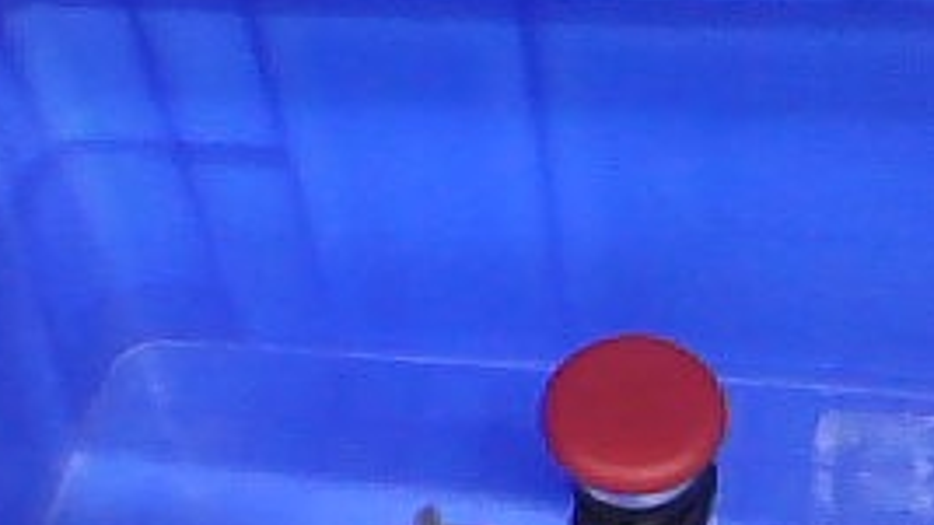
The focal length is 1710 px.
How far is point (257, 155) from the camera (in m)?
0.42
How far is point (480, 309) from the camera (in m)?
0.44
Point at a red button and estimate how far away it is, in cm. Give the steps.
Pixel: (631, 407)
Edges: (543, 414), (725, 414)
Apparent size = 725 - 543 = 182 px
Real size ≈ 3.7 cm
Distance = focal length × real size / apparent size = 1710 × 3.7 / 182 = 34.8 cm
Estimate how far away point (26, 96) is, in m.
0.41
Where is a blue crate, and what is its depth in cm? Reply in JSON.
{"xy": [152, 215], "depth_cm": 43.9}
